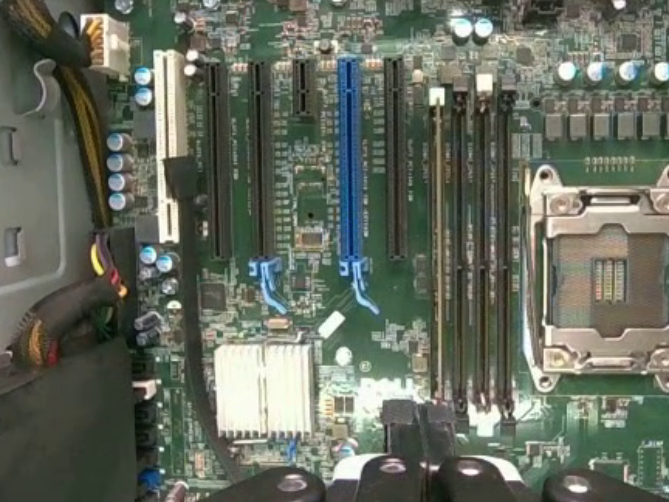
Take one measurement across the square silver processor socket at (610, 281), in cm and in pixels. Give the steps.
Physical size: about 8.4 cm
Edges: (610, 188), (610, 374)
Size in pixels = 374 - 188 = 186 px
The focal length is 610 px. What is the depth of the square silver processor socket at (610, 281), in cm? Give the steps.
Depth = focal length * physical size / size in pixels = 610 * 8.4 / 186 = 27.5 cm
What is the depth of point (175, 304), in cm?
29.2
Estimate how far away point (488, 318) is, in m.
0.28
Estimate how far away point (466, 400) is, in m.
0.28
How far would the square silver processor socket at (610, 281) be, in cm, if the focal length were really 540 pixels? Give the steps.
Depth = focal length * physical size / size in pixels = 540 * 8.4 / 186 = 24.4 cm
